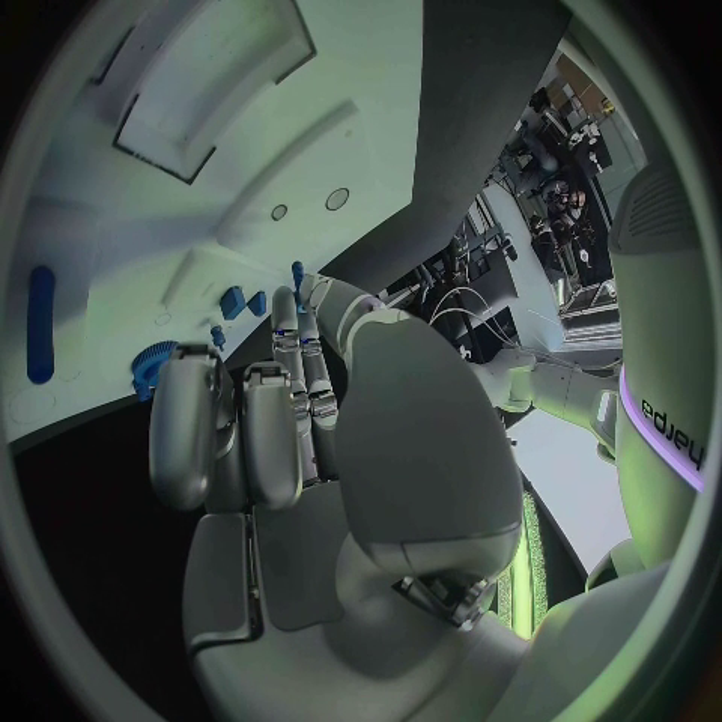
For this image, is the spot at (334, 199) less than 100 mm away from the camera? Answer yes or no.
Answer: no
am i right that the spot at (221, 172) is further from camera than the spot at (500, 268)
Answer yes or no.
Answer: no
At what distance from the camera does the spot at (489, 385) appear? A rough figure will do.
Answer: Around 365 mm.
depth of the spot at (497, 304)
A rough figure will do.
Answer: Estimated at 1300 mm.
